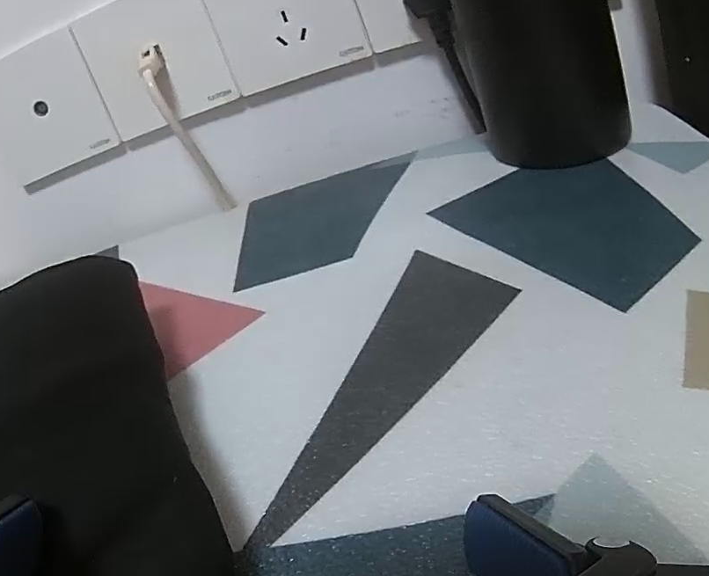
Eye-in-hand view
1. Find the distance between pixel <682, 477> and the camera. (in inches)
6.0 in.
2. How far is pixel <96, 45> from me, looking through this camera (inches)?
14.9 in.
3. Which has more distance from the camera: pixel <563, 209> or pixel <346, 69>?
Pixel <346, 69>.
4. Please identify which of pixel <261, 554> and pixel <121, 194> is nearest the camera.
Pixel <261, 554>.
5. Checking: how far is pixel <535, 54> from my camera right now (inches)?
12.0 in.
